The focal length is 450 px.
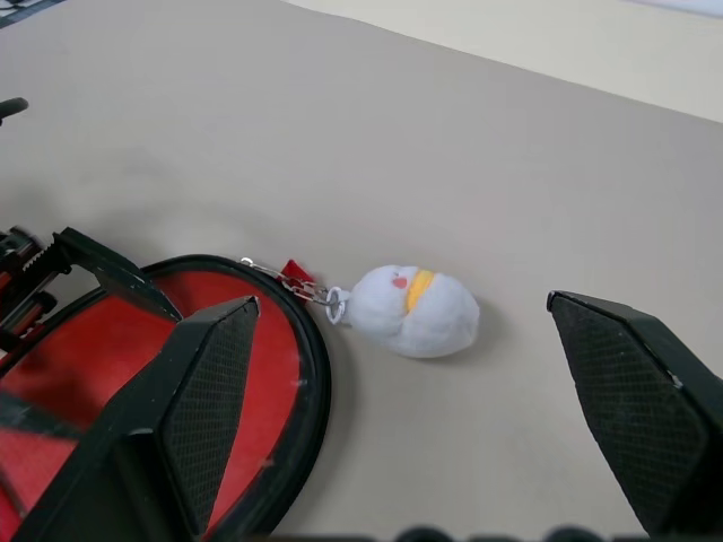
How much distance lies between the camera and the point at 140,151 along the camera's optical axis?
1.234 feet

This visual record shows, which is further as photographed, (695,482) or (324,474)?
(324,474)

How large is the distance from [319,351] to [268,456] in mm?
55

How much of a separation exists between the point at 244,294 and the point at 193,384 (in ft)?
0.624

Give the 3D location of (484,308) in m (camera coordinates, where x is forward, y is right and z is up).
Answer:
(0.257, 0.073, -0.022)

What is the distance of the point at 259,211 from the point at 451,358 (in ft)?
0.550

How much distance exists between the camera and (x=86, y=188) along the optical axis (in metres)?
0.349

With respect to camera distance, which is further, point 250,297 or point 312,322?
point 312,322

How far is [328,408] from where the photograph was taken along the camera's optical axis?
8.55 inches

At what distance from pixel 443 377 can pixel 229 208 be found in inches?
7.53

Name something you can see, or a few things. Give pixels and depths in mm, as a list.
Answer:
- white plush charm [412,313]: 225 mm

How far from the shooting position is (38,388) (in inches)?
9.33

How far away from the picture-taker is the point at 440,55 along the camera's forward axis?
45.4 centimetres

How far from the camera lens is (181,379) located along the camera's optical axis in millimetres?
66

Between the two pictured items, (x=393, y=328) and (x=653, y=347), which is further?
(x=393, y=328)

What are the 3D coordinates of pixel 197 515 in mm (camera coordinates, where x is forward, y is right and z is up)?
(68, -25, -38)

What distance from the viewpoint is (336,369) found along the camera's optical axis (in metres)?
0.239

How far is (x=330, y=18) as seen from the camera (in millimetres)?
525
